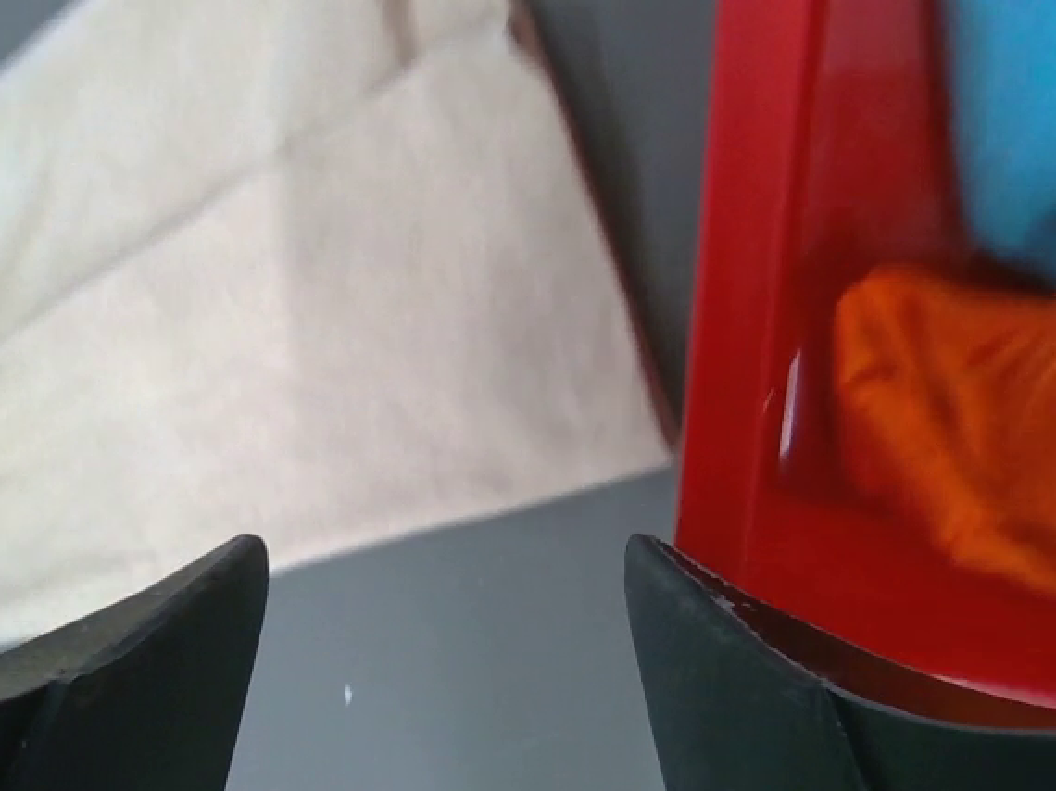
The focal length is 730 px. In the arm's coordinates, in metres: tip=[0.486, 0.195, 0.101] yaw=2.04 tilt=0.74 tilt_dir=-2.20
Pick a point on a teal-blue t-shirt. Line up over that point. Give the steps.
Teal-blue t-shirt: pixel (1008, 113)
Going straight down, the gripper lands at: (549, 462)
Gap right in the image ≈ 0.099 m
Gap up in the image ≈ 0.089 m
Image right, in the arm's axes = (cos(yaw), sin(yaw)) = (cos(2.04), sin(2.04)) = (-0.452, 0.892)
Image up, in the arm's axes = (-sin(yaw), cos(yaw)) = (-0.892, -0.452)
Move = gap right × image right + gap up × image up = 0.099 × (-0.452, 0.892) + 0.089 × (-0.892, -0.452) = (-0.124, 0.048) m
Goal = tip + move = (0.486, 0.195) + (-0.124, 0.048) = (0.362, 0.243) m
Distance to move = √((-0.124)² + 0.048²) = 0.133 m
Lined up already (within 0.02 m)? 0.133 ≥ 0.02, so no
